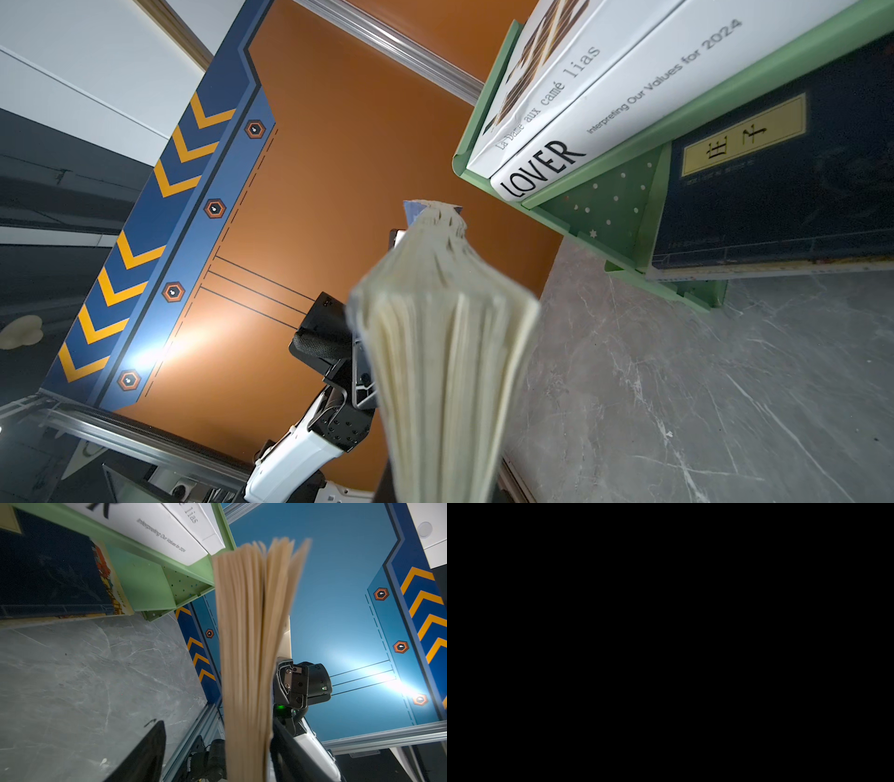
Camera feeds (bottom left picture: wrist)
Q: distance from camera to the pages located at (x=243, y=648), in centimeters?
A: 7.6
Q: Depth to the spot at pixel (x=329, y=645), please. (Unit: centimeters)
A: 63.1
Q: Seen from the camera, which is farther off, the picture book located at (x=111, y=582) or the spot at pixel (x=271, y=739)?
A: picture book located at (x=111, y=582)
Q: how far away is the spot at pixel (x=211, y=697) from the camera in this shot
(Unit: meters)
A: 0.792
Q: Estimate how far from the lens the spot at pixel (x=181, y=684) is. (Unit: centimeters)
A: 60.6
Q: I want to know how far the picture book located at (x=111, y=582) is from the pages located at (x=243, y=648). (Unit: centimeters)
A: 31.1
